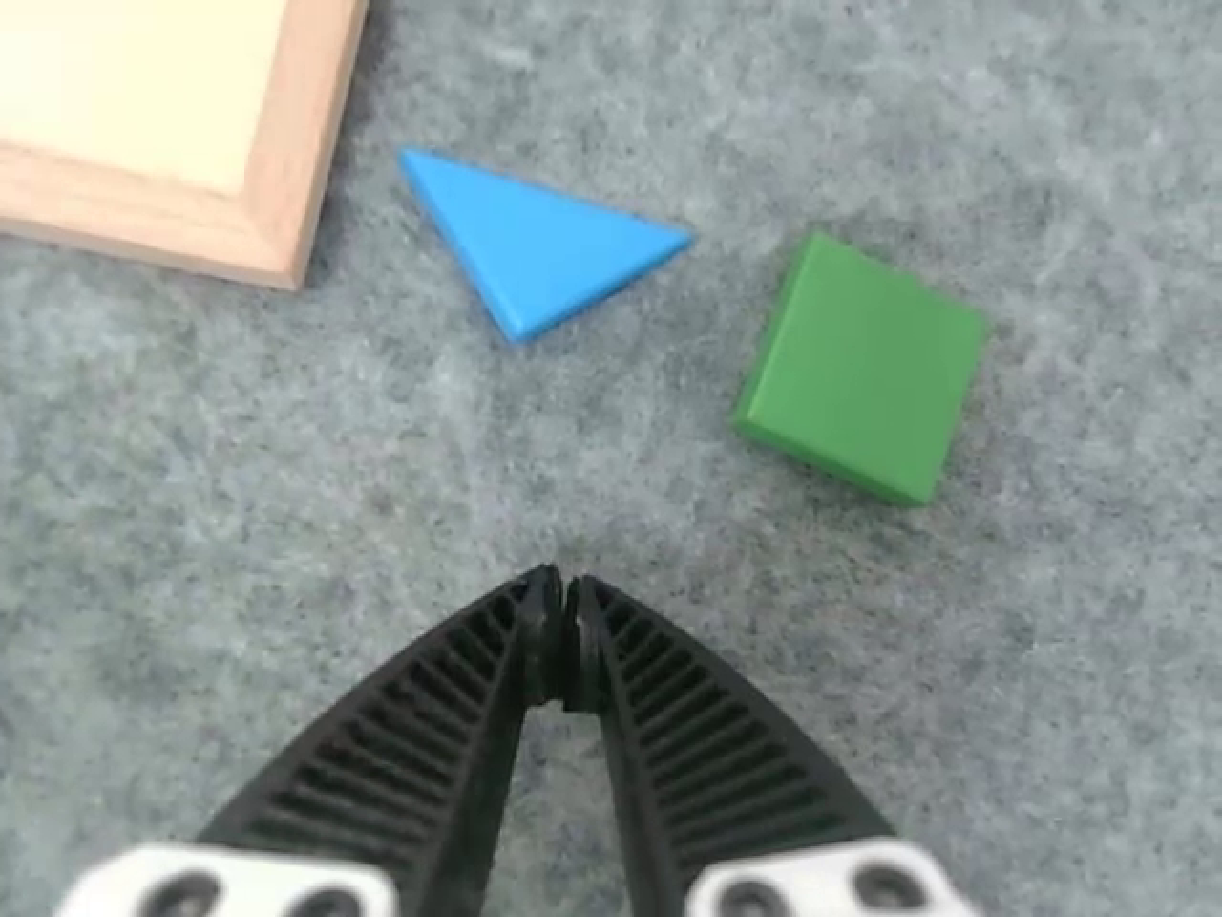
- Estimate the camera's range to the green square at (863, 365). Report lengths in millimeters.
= 144
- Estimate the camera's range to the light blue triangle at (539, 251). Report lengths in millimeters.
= 137
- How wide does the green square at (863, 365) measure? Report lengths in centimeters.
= 3.6
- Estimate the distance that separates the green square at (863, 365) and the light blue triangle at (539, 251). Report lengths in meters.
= 0.057
